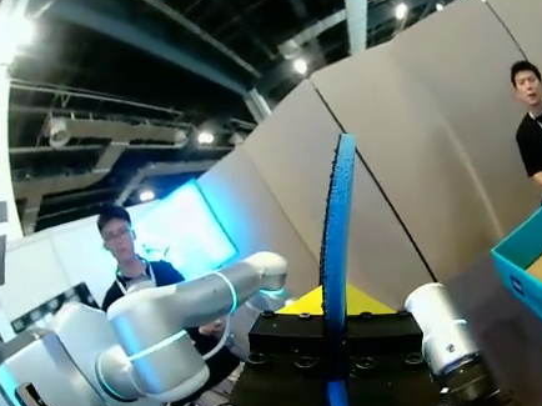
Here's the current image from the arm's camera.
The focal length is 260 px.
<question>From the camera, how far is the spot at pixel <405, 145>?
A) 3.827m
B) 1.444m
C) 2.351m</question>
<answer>B)</answer>
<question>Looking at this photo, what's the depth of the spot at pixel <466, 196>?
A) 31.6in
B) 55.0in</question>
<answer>B)</answer>
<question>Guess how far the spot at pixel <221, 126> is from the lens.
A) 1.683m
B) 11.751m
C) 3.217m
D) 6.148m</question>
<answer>D)</answer>
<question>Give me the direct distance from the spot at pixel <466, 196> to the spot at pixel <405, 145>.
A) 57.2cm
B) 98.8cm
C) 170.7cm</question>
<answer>A)</answer>
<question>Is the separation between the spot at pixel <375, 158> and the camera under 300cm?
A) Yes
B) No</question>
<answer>A)</answer>
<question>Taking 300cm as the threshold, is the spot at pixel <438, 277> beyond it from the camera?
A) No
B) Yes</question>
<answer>A)</answer>
